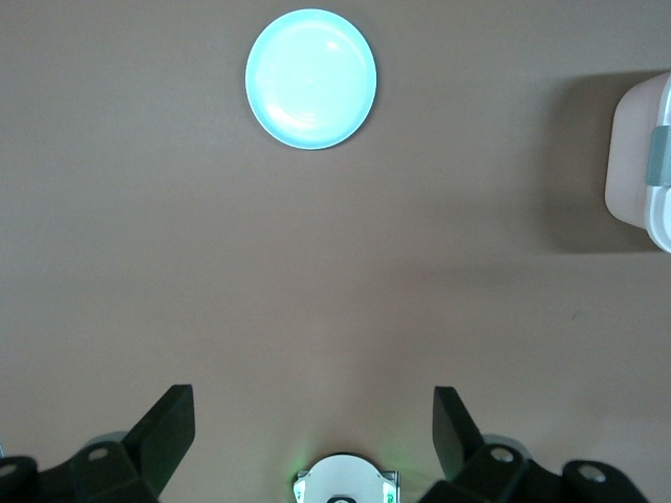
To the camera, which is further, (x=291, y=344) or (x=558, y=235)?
(x=291, y=344)

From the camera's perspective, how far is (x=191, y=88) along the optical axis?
595 mm

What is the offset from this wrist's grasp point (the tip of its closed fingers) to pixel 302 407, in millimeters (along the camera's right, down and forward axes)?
(-54, 205, 553)

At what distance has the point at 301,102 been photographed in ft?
1.922

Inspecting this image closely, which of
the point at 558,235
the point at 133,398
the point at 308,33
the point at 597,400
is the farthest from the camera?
the point at 133,398

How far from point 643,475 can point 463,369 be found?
38.5 centimetres

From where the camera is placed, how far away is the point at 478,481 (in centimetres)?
9.3

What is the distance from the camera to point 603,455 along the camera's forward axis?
712 millimetres

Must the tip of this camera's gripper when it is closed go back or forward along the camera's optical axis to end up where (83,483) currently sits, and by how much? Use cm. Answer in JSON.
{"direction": "back", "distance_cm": 7.1}

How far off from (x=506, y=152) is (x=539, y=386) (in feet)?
1.296

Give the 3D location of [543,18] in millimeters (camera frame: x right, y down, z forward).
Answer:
(279, -325, 549)

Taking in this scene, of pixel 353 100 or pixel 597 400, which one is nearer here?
pixel 353 100

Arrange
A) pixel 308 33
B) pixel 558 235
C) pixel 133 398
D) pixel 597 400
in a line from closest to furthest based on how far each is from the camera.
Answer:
1. pixel 308 33
2. pixel 558 235
3. pixel 597 400
4. pixel 133 398

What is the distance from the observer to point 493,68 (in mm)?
568

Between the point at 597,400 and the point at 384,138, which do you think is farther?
the point at 597,400

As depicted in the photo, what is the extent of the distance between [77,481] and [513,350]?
0.682 meters

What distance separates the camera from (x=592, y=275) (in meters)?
0.633

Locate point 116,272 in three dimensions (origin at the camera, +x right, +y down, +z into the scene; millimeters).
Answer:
(-369, 28, 672)

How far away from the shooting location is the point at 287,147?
23.98 inches

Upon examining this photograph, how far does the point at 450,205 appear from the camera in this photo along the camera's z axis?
0.618m

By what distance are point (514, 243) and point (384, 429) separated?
39.0 centimetres

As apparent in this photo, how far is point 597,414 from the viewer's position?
69.2 centimetres

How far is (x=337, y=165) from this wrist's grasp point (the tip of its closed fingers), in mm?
490

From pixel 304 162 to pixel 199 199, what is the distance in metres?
0.175

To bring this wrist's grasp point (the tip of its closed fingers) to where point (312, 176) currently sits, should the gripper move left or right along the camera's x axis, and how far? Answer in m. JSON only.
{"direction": "left", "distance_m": 0.029}

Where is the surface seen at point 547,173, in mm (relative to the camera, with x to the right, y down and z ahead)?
(310, -123, 599)

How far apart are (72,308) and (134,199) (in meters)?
0.230
